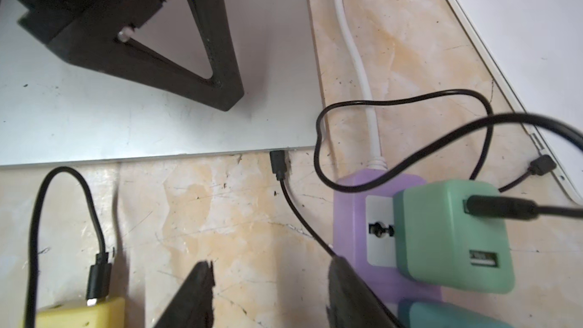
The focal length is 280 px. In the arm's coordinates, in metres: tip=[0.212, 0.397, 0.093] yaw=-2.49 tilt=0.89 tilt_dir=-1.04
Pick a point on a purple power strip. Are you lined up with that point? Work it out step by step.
Purple power strip: at (395, 288)
Spot straight below the gripper: (248, 273)
Gap right in the picture ≈ 0.073 m
Gap up in the picture ≈ -0.005 m
Picture right, in the arm's axes = (cos(yaw), sin(yaw)) = (cos(-2.49), sin(-2.49)) = (-0.795, -0.606)
Picture up, in the arm's axes = (-sin(yaw), cos(yaw)) = (0.606, -0.795)
Move = gap right × picture right + gap up × picture up = 0.073 × (-0.795, -0.606) + (-0.005) × (0.606, -0.795) = (-0.061, -0.040) m
Target = tip + move = (0.212, 0.397) + (-0.061, -0.040) = (0.151, 0.357) m
Distance to move = √((-0.061)² + (-0.040)²) = 0.073 m
Lined up (within 0.02 m)? 0.073 ≥ 0.02, so no
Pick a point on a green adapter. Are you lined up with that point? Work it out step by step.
Green adapter: at (451, 244)
Spot straight below the gripper: (248, 273)
Gap right in the picture ≈ 0.074 m
Gap up in the picture ≈ 0.013 m
Picture right, in the arm's axes = (cos(yaw), sin(yaw)) = (cos(-2.49), sin(-2.49)) = (-0.795, -0.606)
Picture up, in the arm's axes = (-sin(yaw), cos(yaw)) = (0.606, -0.795)
Move = gap right × picture right + gap up × picture up = 0.074 × (-0.795, -0.606) + 0.013 × (0.606, -0.795) = (-0.051, -0.055) m
Target = tip + move = (0.212, 0.397) + (-0.051, -0.055) = (0.161, 0.342) m
Distance to move = √((-0.051)² + (-0.055)²) = 0.075 m
Lined up (within 0.02 m)? 0.075 ≥ 0.02, so no
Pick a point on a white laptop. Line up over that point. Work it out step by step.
White laptop: at (560, 4)
Spot straight below the gripper: (248, 273)
Gap right in the picture ≈ 0.276 m
Gap up in the picture ≈ 0.206 m
Picture right, in the arm's axes = (cos(yaw), sin(yaw)) = (cos(-2.49), sin(-2.49)) = (-0.795, -0.606)
Picture up, in the arm's axes = (-sin(yaw), cos(yaw)) = (0.606, -0.795)
Move = gap right × picture right + gap up × picture up = 0.276 × (-0.795, -0.606) + 0.206 × (0.606, -0.795) = (-0.095, -0.331) m
Target = tip + move = (0.212, 0.397) + (-0.095, -0.331) = (0.117, 0.066) m
Distance to move = √((-0.095)² + (-0.331)²) = 0.344 m
Lined up before moving (within 0.02 m)? 0.344 ≥ 0.02, so no
